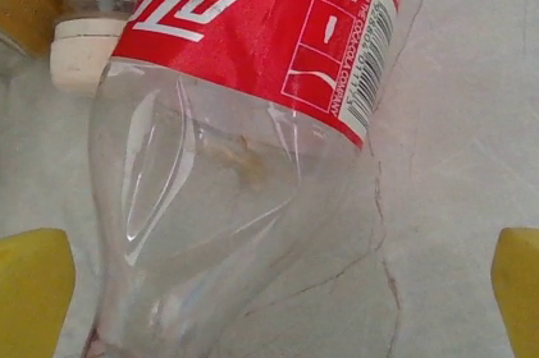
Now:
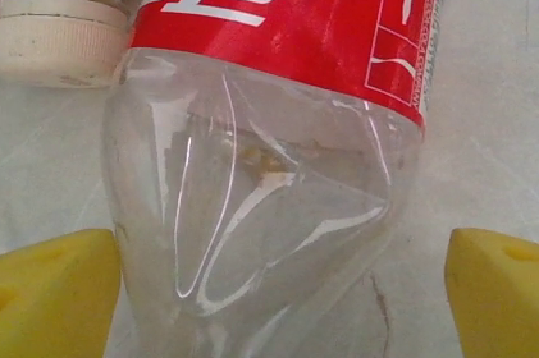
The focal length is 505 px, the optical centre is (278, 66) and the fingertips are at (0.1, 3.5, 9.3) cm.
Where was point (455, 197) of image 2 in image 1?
[457, 192]
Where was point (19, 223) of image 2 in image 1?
[74, 214]
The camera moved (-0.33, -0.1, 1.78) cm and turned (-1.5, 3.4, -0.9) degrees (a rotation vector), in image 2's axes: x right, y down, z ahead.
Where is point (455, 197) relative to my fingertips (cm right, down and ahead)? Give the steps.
Same point in image 1: (457, 192)
Lens distortion: small
With the camera's turn undone = (457, 192) rotated by (1.5, -3.4, 0.9) degrees = (421, 178)
Parallax in x = 421 − 455 = -34 px
Pixels from centre = 421 − 278 = 143 px
Depth = (focal length × move right − pixels from centre × move ahead) / parallax = (505 × (-0.33) − 143 × 1.78) / (-34) = (-166.65 − 254.54) / (-34) = -421.19 / (-34) = 12.4 cm
Right of the camera = (x − centre x) × depth / focal length = (455 − 278) × 12.4 / 505 = 4.3 cm
Down from the camera = (y − centre y) × depth / focal length = (197 − 66) × 12.4 / 505 = 3.2 cm
From the fingertips = (right, down, depth) − fingertips = (4.3, 3.2, 12.4) − (0.1, 3.5, 9.3) = (4.2, -0.3, 3.1) cm
Would closing now pinch that exact spot? no
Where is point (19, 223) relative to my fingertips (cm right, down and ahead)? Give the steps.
Same point in image 1: (74, 214)
Lens distortion: small
With the camera's turn undone = (74, 214) rotated by (1.5, -3.4, 0.9) degrees = (38, 200)
Parallax in y = 200 − 223 = -23 px
Pixels from centre = 200 − 66 = 134 px
Depth = (focal length × move down − pixels from centre × move ahead) / parallax = (505 × (-0.1) − 134 × 1.78) / (-23) = (-50.5 − 238.52) / (-23) = -289.02 / (-23) = 12.6 cm
Right of the camera = (x − centre x) × depth / focal length = (19 − 278) × 12.6 / 505 = -6.5 cm
Down from the camera = (y − centre y) × depth / focal length = (223 − 66) × 12.6 / 505 = 3.9 cm
From the fingertips = (right, down, depth) − fingertips = (-6.5, 3.9, 12.6) − (0.1, 3.5, 9.3) = (-6.6, 0.4, 3.3) cm
Would closing now pinch that exact spot? no
